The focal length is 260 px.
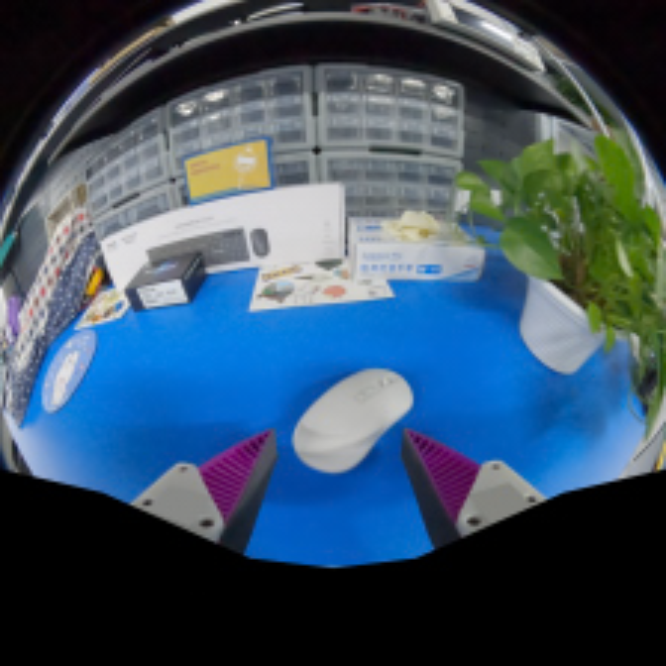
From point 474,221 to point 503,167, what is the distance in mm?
451

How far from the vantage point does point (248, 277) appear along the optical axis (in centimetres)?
42.8

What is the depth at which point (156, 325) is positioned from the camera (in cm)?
34.8

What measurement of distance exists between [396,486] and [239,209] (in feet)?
1.416

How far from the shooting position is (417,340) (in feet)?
0.996

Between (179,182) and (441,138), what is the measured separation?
50.6 centimetres

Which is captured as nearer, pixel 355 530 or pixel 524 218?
pixel 355 530

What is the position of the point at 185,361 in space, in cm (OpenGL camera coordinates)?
(-18.7, -3.7, -29.1)

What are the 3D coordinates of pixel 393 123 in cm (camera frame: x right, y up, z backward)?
(10.7, 36.9, -33.7)

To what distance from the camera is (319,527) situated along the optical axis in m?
0.158

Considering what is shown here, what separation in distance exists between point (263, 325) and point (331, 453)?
0.658 ft

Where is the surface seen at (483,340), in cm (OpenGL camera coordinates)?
(19.4, -1.1, -29.7)

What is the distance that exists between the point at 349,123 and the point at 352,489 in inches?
20.10

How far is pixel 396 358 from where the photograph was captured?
284mm

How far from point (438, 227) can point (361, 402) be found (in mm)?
330

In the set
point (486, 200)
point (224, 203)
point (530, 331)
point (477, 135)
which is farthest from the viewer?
point (477, 135)

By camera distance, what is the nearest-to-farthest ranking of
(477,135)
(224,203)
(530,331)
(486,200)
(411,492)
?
(411,492) < (486,200) < (530,331) < (224,203) < (477,135)

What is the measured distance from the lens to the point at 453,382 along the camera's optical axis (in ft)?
0.836

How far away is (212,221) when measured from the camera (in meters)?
0.381

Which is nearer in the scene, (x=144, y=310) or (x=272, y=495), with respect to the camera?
(x=272, y=495)

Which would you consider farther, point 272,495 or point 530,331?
point 530,331

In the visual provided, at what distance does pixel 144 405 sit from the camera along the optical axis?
0.238m

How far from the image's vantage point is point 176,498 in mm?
68
